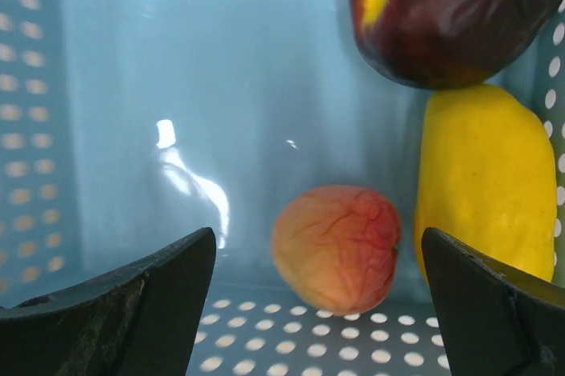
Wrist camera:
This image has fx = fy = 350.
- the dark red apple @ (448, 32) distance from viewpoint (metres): 0.129
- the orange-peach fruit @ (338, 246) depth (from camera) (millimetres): 153
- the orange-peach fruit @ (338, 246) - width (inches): 2.5
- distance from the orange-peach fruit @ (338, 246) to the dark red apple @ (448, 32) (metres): 0.097
